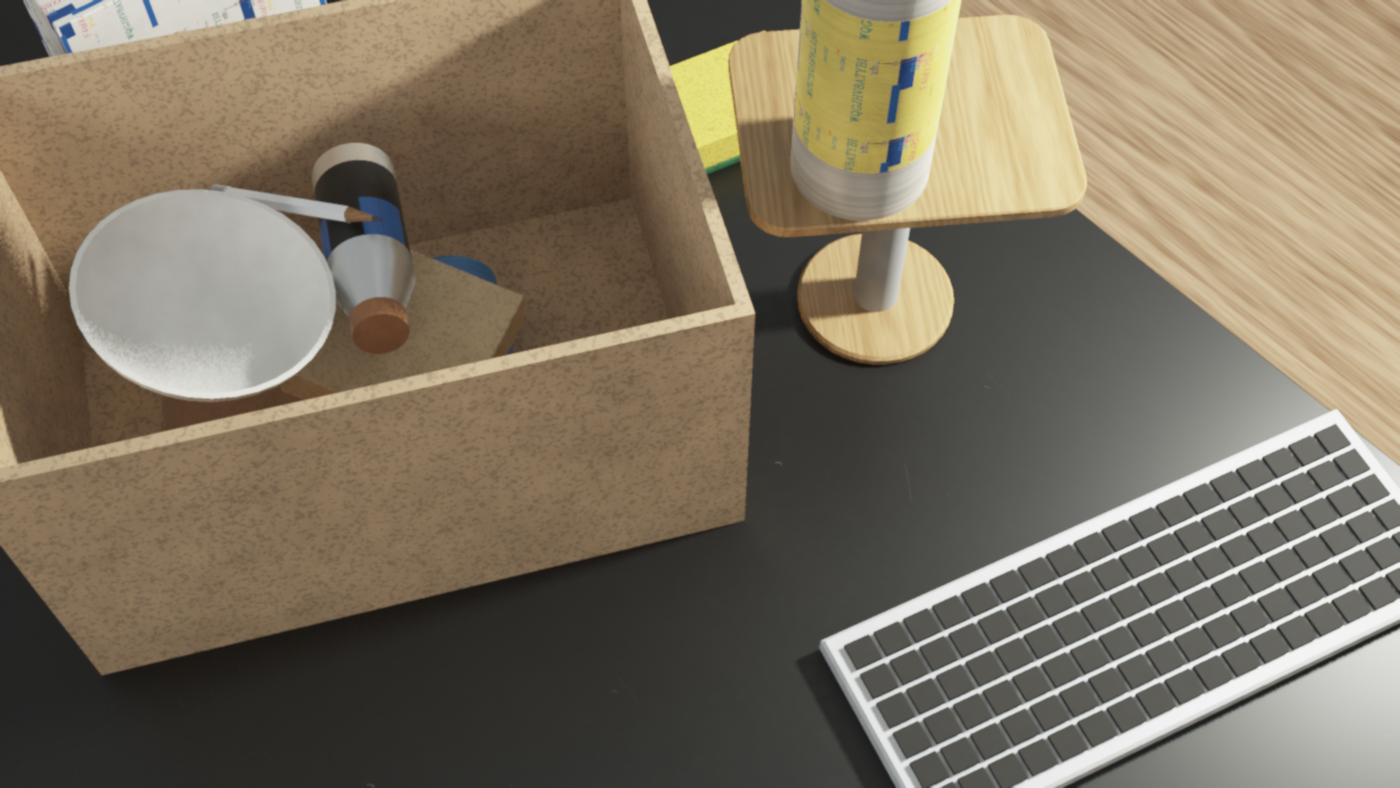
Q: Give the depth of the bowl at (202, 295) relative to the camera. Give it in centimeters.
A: 91.9
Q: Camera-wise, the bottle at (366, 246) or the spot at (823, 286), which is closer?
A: bottle at (366, 246)
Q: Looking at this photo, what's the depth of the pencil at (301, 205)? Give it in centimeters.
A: 93.1
